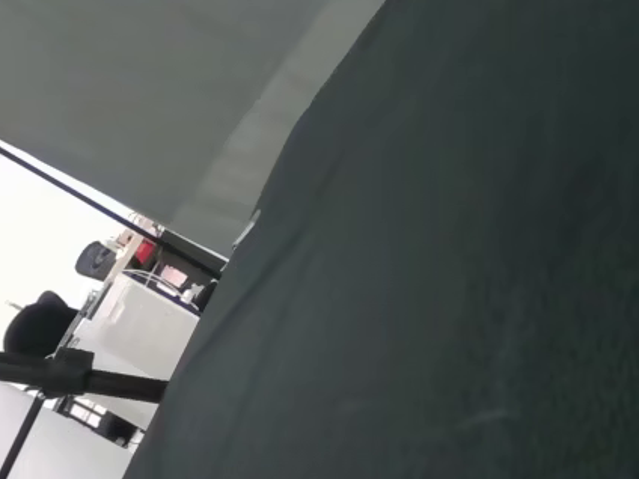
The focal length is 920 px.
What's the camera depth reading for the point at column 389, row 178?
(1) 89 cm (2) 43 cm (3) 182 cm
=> (2)
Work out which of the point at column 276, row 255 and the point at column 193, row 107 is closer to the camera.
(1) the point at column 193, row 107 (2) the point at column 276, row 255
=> (2)
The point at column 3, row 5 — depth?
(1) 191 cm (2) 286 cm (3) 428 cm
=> (1)
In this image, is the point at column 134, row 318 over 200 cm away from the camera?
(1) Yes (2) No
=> (1)
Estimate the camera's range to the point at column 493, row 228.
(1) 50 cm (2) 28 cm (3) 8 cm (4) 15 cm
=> (2)
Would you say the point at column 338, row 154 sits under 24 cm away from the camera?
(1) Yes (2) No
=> (2)
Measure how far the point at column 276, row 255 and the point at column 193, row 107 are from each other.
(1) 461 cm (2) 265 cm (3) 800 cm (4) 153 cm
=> (4)
